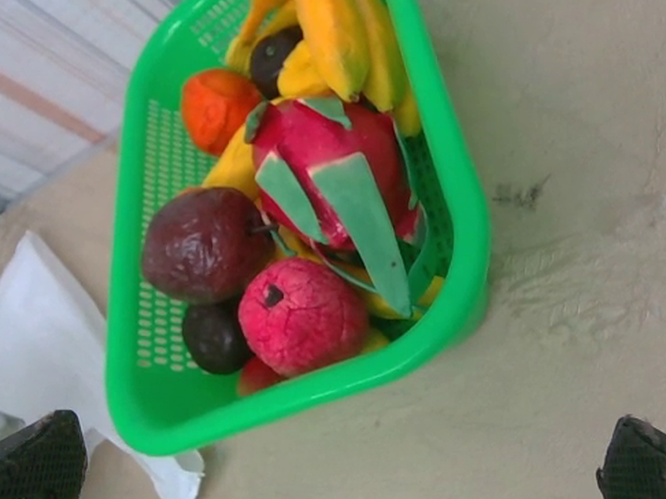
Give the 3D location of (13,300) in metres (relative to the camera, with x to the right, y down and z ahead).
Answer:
(-0.380, 0.061, 0.642)

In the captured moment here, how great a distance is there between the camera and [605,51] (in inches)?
12.73

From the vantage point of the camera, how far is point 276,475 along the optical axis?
36.2 cm

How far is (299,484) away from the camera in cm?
34.9

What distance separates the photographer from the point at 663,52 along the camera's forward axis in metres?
0.30

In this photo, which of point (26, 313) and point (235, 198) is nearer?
point (235, 198)

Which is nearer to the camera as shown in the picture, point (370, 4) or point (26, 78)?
point (370, 4)

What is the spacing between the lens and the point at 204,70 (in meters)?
0.46

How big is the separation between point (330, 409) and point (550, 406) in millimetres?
141

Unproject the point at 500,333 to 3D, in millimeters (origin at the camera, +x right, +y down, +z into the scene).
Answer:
(95, 48, 302)

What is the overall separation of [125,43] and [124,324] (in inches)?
15.25

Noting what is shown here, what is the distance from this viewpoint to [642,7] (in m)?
0.32

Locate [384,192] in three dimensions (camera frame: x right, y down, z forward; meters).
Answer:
(0.028, -0.031, 0.297)

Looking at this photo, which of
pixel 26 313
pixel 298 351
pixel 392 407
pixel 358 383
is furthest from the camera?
pixel 26 313

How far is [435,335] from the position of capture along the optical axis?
222 mm

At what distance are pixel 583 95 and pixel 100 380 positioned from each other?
0.47m

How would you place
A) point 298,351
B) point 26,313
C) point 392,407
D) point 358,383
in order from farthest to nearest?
1. point 26,313
2. point 392,407
3. point 298,351
4. point 358,383

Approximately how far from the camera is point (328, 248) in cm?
30.5

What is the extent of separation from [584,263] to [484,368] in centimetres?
7.9

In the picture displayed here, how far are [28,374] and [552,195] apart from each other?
564 millimetres

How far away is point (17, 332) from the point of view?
24.47 inches

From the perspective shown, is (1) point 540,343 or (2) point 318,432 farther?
(2) point 318,432

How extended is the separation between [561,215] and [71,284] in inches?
20.44
